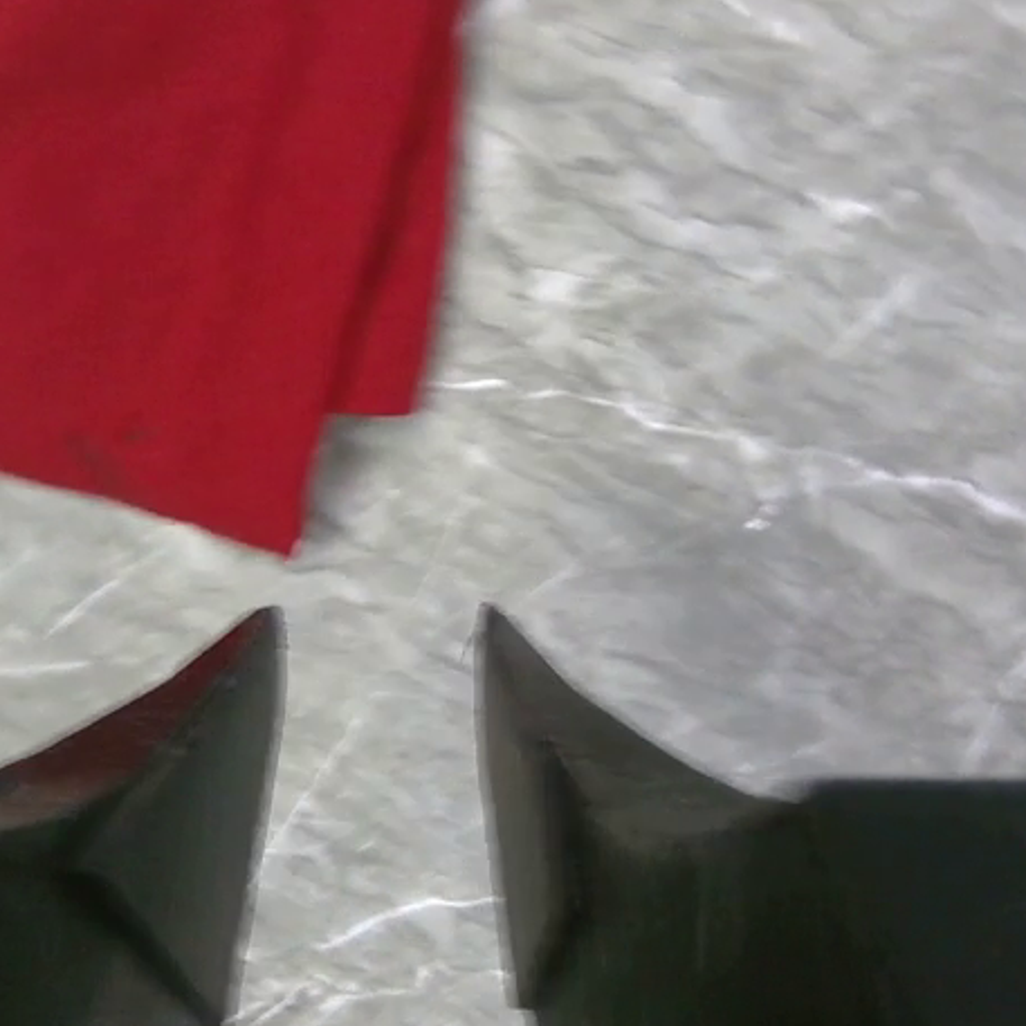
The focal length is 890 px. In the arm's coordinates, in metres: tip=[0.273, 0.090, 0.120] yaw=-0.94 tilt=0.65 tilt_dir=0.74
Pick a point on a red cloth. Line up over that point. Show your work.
Red cloth: at (59, 234)
Where the gripper would land: (424, 498)
Offset right in the picture ~ -0.088 m
Offset up in the picture ~ 0.071 m
Picture right, in the arm's axes = (cos(yaw), sin(yaw)) = (cos(-0.94), sin(-0.94)) = (0.590, -0.808)
Picture up, in the arm's axes = (-sin(yaw), cos(yaw)) = (0.808, 0.590)
Move = offset right * picture right + offset up * picture up = -0.088 * (0.590, -0.808) + 0.071 * (0.808, 0.590) = (0.005, 0.113) m
Goal = tip + move = (0.273, 0.090) + (0.005, 0.113) = (0.278, 0.203) m
Length of the move = sqrt(0.005**2 + 0.113**2) = 0.113 m
Lined up already (within 0.02 m)? 0.113 >= 0.02, so no
